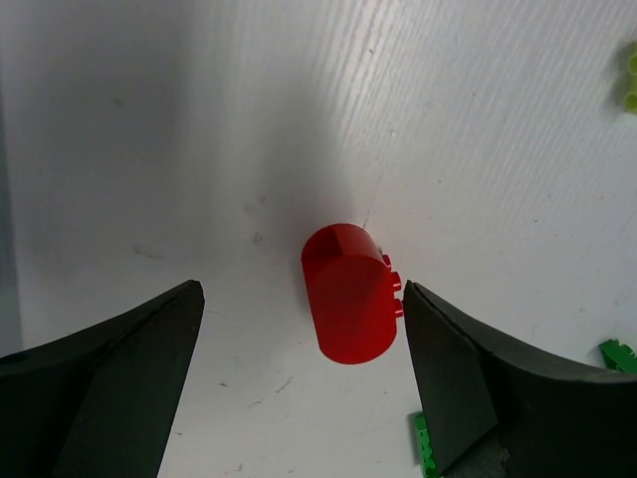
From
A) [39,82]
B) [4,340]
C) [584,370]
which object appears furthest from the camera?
[4,340]

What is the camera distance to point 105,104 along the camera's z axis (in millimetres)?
151

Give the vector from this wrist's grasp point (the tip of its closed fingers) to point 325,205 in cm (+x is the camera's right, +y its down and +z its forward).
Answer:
(1.0, -3.5, 3.5)

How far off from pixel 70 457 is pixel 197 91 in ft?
0.424

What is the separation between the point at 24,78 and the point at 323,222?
0.431 ft

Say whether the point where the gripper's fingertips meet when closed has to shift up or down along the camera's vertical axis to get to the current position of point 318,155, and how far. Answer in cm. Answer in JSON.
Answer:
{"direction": "up", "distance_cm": 5.6}

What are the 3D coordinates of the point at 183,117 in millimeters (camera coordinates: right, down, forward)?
(-55, -52, 157)

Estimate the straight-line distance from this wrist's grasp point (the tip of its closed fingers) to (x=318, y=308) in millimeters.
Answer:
26

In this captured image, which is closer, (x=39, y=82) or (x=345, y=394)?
(x=39, y=82)

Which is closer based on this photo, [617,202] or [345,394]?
[617,202]

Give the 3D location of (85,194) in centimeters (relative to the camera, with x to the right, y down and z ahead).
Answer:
(-10.1, -2.2, 16.7)

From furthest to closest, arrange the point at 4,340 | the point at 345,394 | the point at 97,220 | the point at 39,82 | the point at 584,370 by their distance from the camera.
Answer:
the point at 345,394 > the point at 4,340 > the point at 97,220 > the point at 39,82 > the point at 584,370

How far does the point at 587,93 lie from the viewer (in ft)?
0.571

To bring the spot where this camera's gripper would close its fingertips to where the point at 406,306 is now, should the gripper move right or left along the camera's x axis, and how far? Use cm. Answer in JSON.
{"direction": "right", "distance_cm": 3.9}

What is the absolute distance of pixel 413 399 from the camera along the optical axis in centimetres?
26.2

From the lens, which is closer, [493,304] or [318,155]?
[318,155]

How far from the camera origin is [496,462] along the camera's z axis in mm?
75

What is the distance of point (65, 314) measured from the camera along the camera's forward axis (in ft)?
0.638

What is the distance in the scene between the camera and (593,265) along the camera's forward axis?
22.5 cm

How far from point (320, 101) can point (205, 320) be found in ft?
0.413

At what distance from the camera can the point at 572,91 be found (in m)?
0.173

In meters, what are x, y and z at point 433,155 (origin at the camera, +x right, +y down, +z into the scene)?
(0.053, -0.041, 0.179)

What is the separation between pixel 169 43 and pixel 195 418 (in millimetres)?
211

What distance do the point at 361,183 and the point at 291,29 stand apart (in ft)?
0.231

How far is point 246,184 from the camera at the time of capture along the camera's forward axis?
17.4 centimetres

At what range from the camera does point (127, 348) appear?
0.090m
